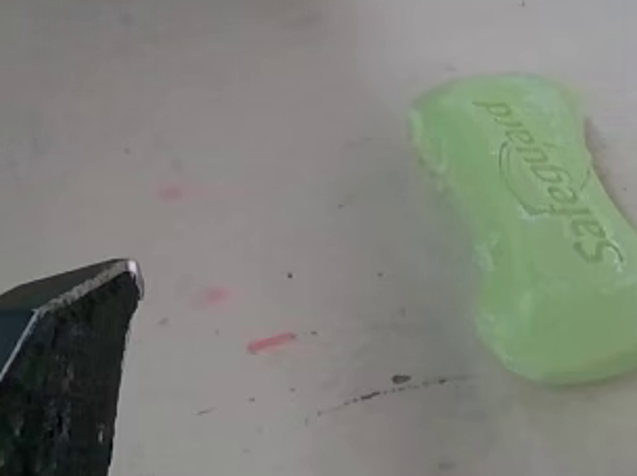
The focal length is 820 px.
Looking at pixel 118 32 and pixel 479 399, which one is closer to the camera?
pixel 479 399

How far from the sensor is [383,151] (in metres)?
0.231

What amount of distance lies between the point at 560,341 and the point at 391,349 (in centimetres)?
3.8

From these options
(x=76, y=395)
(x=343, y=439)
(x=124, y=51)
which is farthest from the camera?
(x=124, y=51)

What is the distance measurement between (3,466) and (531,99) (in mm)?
181

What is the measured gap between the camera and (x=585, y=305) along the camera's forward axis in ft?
0.591

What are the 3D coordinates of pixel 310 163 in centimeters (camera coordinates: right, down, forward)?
(-0.2, -2.1, 22.7)

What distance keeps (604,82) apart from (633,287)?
9.3 cm

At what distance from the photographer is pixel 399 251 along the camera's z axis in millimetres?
207

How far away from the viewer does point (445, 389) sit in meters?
0.182

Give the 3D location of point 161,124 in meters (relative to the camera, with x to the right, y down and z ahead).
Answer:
(-0.046, -0.033, 0.238)

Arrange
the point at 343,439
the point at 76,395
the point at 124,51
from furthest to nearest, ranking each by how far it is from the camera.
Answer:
the point at 124,51 → the point at 343,439 → the point at 76,395

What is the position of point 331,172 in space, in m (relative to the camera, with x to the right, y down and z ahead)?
(0.003, -0.018, 0.225)

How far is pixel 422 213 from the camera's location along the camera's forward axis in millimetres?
215

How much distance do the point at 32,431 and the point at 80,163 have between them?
166 millimetres

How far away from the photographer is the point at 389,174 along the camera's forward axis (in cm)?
22.4

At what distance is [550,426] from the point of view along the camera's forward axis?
6.91 inches

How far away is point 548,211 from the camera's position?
0.632 feet

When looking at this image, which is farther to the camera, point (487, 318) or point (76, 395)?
point (487, 318)

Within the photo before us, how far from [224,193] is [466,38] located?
10.2cm

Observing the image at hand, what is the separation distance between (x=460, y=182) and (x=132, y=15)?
0.441ft

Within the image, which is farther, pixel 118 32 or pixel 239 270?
pixel 118 32

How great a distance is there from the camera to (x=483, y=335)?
0.612ft
